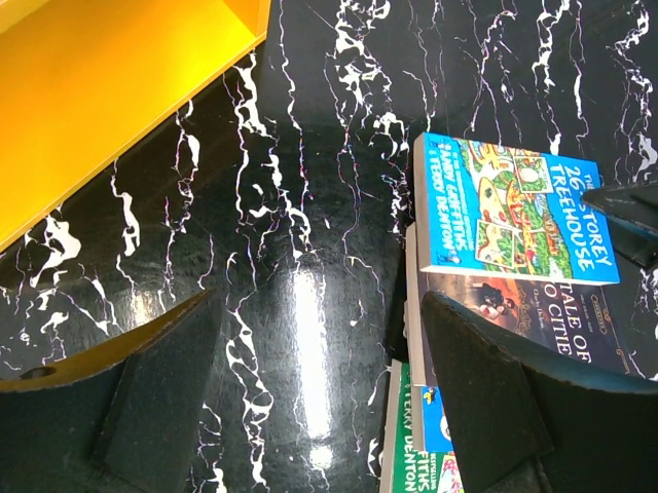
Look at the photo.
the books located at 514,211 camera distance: 37.0 cm
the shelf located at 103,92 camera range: 31.6 cm
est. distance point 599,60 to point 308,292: 41.3 cm
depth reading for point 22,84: 30.3 cm
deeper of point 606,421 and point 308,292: Point 308,292
